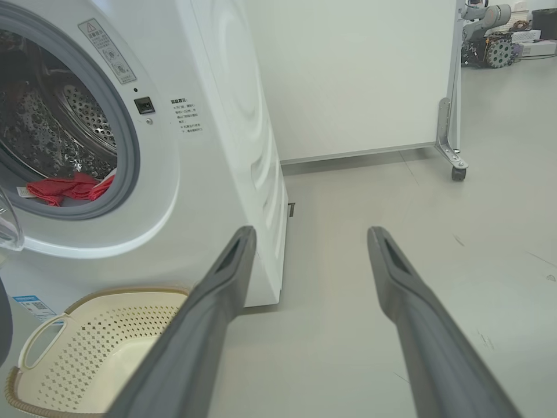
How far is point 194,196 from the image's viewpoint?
466 mm

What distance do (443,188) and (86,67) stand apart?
913 millimetres

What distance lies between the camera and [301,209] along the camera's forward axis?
942mm

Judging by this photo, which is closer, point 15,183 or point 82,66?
point 82,66

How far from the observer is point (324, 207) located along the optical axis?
0.92 meters

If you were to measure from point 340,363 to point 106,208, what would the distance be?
0.49m

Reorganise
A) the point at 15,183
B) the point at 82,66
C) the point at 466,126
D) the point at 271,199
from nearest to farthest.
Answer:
the point at 82,66, the point at 15,183, the point at 271,199, the point at 466,126

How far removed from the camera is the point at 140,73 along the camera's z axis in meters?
0.39

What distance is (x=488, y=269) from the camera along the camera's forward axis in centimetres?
58.4

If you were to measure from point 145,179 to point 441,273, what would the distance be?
62.3 centimetres

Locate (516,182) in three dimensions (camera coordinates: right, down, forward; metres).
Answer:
(0.729, -0.086, 0.817)

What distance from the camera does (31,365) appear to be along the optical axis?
481 millimetres

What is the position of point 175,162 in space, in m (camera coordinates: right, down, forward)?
(-0.153, -0.069, 0.446)

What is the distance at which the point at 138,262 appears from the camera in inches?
21.77

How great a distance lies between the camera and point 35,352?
1.615ft

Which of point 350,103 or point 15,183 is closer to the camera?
point 15,183

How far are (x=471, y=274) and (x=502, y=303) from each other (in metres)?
0.09

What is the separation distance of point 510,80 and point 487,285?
5.711ft

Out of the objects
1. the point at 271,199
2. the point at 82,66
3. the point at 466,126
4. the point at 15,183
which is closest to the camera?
the point at 82,66

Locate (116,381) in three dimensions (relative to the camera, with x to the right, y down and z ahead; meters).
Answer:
(-0.325, 0.344, 0.560)

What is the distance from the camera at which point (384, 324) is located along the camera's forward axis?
0.53 meters

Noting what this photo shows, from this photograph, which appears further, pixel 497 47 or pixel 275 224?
pixel 497 47

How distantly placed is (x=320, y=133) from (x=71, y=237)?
29.86 inches
